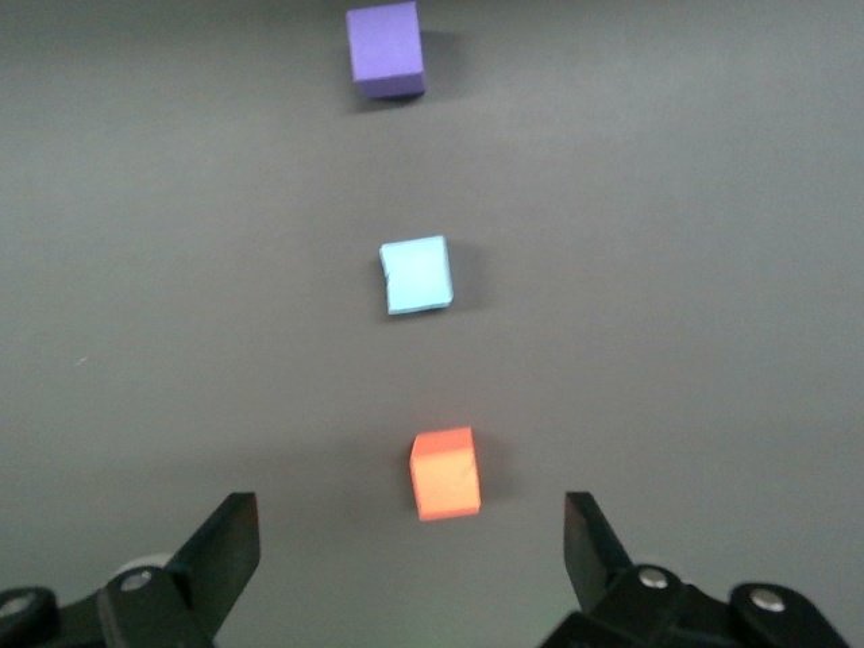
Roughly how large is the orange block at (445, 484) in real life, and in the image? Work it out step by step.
Physical size ~ 8.6 cm
Edge pixels: (439, 432), (450, 516)
Apparent size = sqrt((450 - 439)**2 + (516 - 432)**2) = 85 px
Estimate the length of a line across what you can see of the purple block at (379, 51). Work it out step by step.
Physical size ~ 6.2 cm
Edge pixels: (352, 55), (420, 47)
Apparent size = sqrt((420 - 352)**2 + (55 - 47)**2) = 68 px
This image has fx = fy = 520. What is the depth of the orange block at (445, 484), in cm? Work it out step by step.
Depth = focal length * physical size / apparent size = 520 * 8.6 / 85 = 52.6 cm
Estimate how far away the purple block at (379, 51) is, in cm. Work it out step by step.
Depth = focal length * physical size / apparent size = 520 * 6.2 / 68 = 47.4 cm
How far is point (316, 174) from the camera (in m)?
0.540
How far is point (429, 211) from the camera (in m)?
0.542
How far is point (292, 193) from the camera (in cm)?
54.4
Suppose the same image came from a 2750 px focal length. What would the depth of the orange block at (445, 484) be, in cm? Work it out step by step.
Depth = focal length * physical size / apparent size = 2750 * 8.6 / 85 = 278.2 cm
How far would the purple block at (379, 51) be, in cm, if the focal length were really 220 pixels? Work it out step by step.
Depth = focal length * physical size / apparent size = 220 * 6.2 / 68 = 20.1 cm
